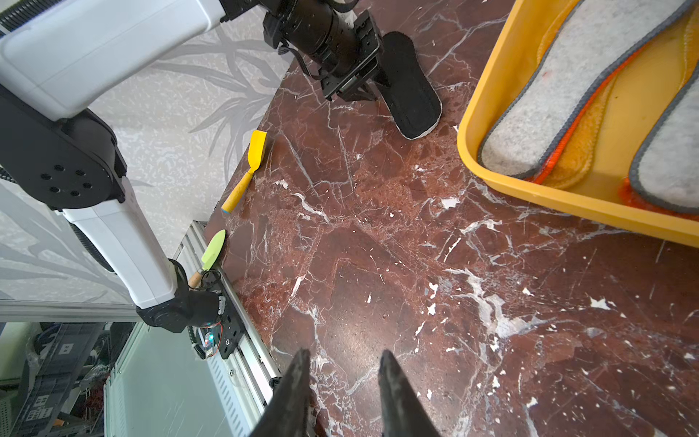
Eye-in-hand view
Input: Give me the fingertip distance to the grey felt insole near (608, 28). Roughly is fine.
Output: 37 centimeters from the fingertips.
